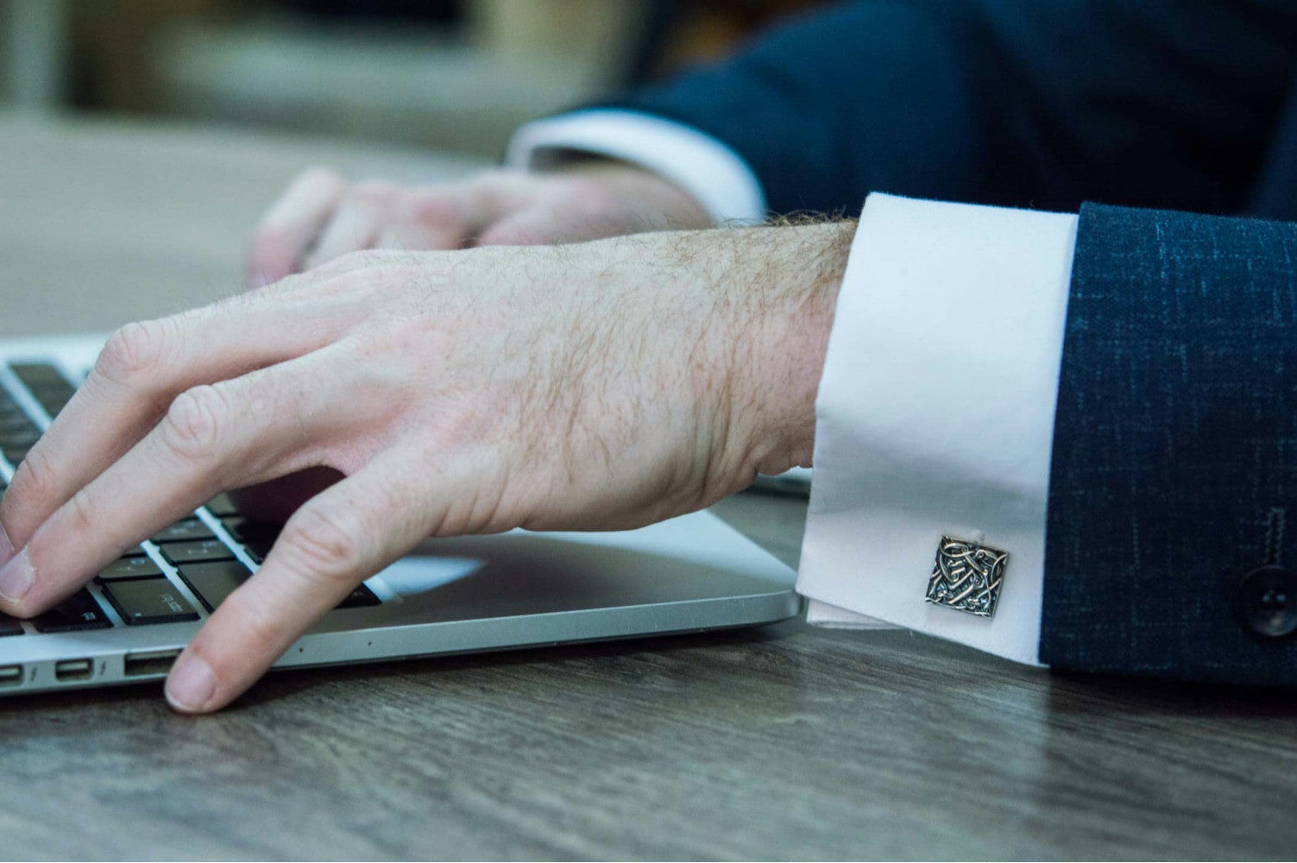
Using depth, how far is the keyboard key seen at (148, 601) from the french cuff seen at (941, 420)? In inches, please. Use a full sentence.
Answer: The keyboard key seen at (148, 601) and the french cuff seen at (941, 420) sit about 6.7 in from each other.
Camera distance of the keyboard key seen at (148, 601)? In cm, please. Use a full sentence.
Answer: The keyboard key seen at (148, 601) has a depth from the camera of 43.1 cm.
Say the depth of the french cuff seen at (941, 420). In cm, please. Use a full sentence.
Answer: Along the camera's viewing axis, the french cuff seen at (941, 420) is 45.4 cm out.
